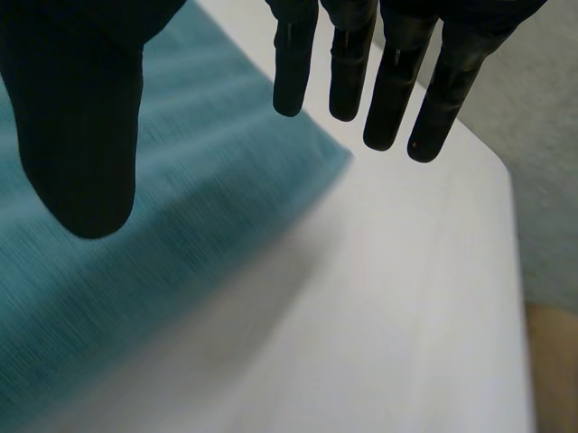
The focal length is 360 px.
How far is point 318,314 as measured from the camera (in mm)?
236

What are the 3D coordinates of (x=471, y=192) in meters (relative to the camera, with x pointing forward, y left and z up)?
(0.485, -0.255, 0.029)

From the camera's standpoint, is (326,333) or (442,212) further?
(442,212)

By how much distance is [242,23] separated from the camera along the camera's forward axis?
0.391 meters

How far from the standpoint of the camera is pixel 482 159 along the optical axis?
59.3 centimetres

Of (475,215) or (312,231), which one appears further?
(475,215)

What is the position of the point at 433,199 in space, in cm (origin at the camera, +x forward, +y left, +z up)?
(40.7, -17.0, 1.6)

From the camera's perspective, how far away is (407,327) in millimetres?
274

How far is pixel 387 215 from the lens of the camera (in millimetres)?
334

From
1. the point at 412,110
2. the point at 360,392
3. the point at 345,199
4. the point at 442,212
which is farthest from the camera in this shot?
the point at 412,110

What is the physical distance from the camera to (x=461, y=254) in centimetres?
37.8

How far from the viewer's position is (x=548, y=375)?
44.7 centimetres

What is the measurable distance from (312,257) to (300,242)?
0.045 feet

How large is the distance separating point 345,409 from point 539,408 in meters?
0.380

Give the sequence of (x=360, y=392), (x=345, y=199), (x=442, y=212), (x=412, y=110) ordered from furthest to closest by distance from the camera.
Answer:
(x=412, y=110) → (x=442, y=212) → (x=345, y=199) → (x=360, y=392)

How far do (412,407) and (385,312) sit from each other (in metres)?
0.065

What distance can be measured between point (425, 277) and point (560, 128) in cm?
50.2

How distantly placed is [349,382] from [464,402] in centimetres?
11.7

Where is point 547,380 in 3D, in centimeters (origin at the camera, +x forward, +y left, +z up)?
(44.4, -33.0, -21.1)

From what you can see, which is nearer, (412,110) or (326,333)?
(326,333)

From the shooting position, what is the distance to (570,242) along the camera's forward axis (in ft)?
2.318

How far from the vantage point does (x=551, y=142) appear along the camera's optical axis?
63.0 centimetres

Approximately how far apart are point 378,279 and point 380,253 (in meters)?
0.026
